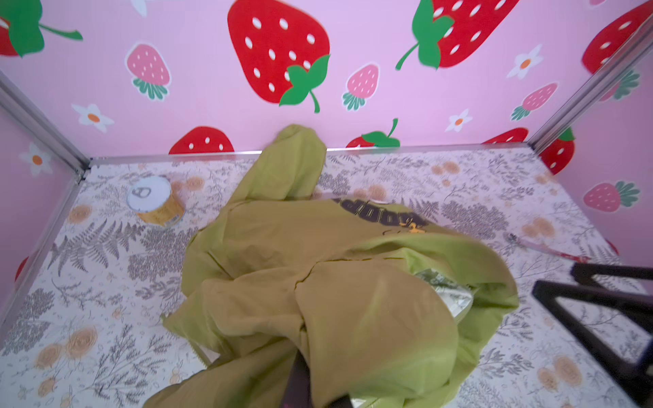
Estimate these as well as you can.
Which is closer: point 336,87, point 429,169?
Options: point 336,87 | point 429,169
point 336,87

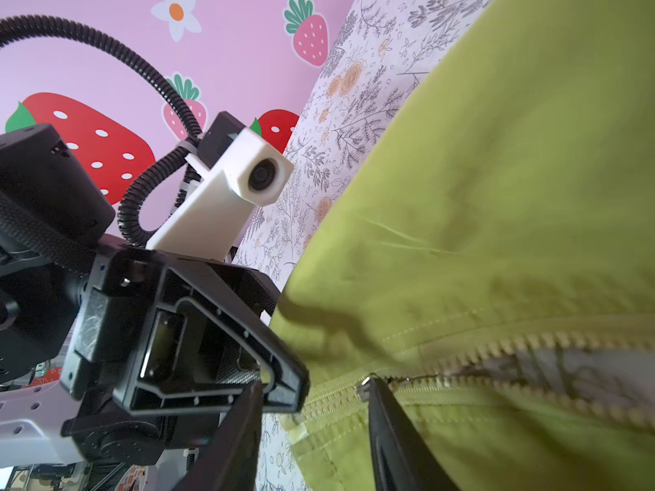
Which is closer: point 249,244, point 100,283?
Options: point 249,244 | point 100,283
point 100,283

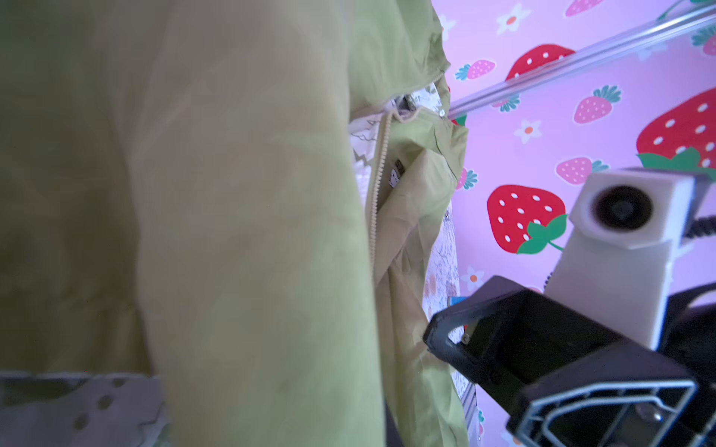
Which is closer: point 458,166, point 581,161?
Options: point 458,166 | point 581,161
point 458,166

